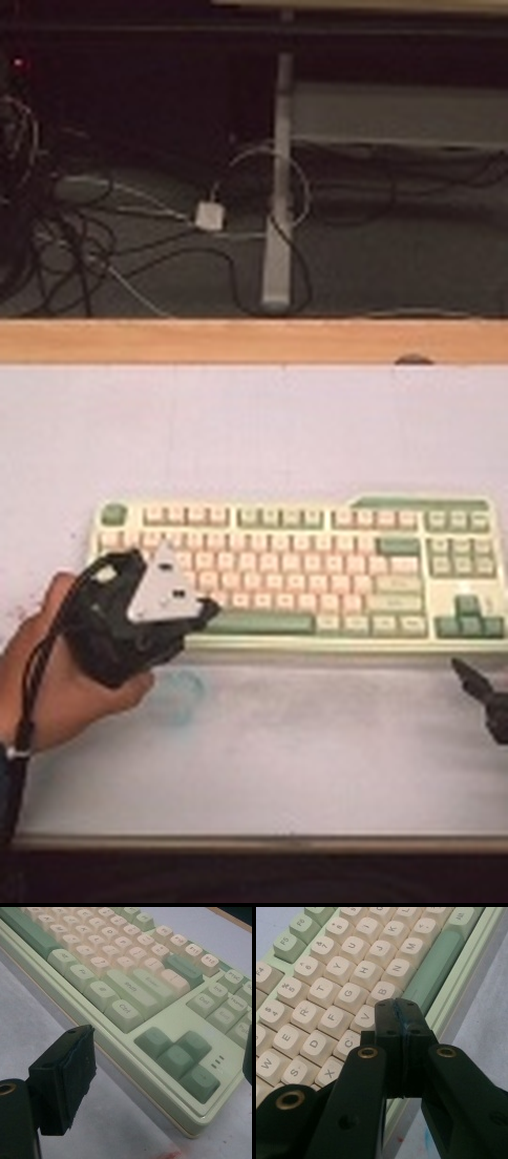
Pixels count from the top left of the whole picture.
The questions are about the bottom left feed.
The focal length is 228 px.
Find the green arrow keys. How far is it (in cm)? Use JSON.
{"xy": [176, 1059], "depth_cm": 13.6}
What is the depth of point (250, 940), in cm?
36.5
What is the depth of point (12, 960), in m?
0.195
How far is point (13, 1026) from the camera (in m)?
0.157
